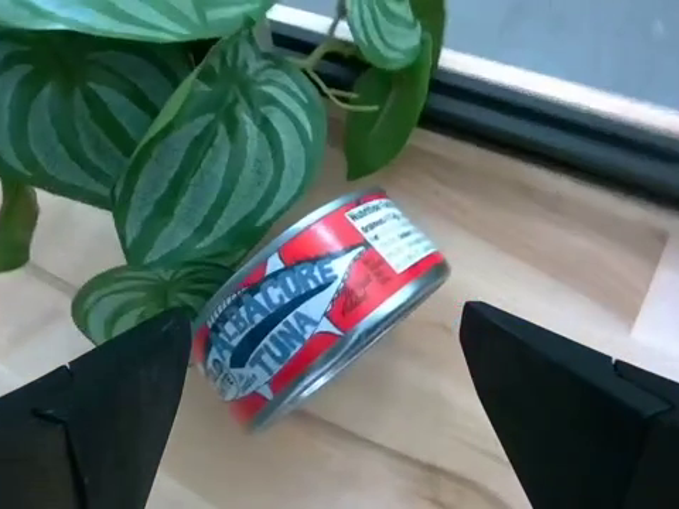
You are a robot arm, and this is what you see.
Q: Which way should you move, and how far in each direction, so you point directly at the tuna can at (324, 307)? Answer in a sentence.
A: Move 3 mm left and 3 mm up.
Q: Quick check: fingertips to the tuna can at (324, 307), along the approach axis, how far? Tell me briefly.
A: Around 7 mm to go.
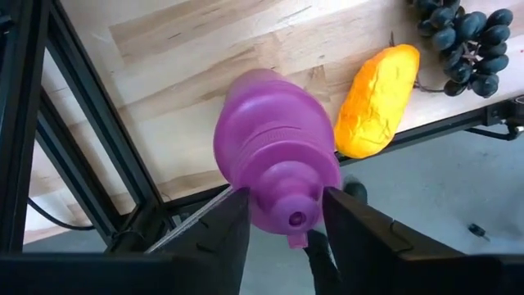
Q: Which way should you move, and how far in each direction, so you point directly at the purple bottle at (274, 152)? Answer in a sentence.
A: Move 6 mm left and 19 mm up.
